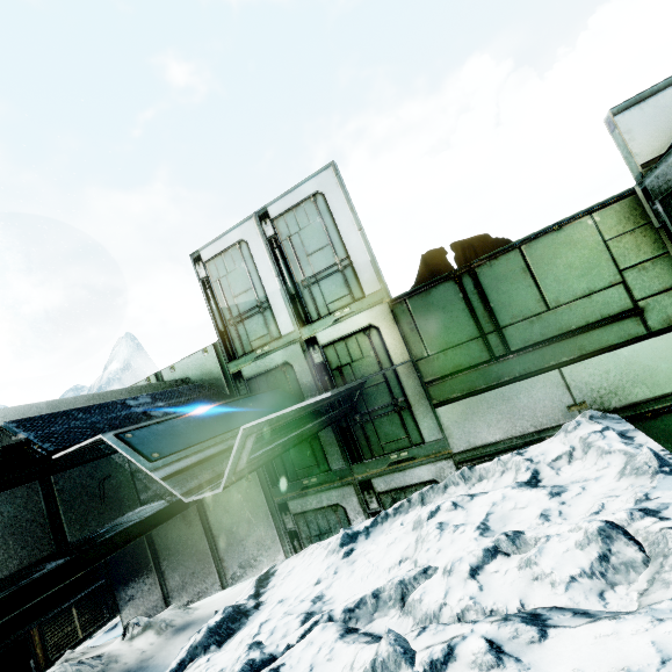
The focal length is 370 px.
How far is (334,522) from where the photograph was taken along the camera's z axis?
670cm

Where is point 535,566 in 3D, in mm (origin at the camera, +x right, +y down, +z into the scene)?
(1481, 1716, 2780)

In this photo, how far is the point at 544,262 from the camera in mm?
5177

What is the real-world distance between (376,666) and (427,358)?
13.1 ft

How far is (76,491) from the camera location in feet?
24.7

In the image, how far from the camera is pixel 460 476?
547 cm

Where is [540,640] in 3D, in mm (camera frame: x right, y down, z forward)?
(1151, 1716, 2112)

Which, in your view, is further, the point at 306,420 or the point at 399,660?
the point at 306,420

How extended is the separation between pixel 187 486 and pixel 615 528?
354 centimetres

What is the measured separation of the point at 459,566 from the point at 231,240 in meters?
6.53

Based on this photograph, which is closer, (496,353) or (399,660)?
(399,660)

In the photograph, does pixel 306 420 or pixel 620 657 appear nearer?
pixel 620 657

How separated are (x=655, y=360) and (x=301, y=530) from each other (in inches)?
243

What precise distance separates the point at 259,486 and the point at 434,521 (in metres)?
4.00

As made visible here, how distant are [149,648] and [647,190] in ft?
31.9

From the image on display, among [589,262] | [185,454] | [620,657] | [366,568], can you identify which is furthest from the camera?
[589,262]

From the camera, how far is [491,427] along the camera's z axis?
216 inches

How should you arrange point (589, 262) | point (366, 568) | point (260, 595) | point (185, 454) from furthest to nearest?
point (260, 595), point (589, 262), point (366, 568), point (185, 454)

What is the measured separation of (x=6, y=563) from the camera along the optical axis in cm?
621

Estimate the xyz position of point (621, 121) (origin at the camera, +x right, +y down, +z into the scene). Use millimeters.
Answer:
(3662, -2758, 4809)

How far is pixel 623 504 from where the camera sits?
2.92 m

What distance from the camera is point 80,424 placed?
197 inches

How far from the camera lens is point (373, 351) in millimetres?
6348
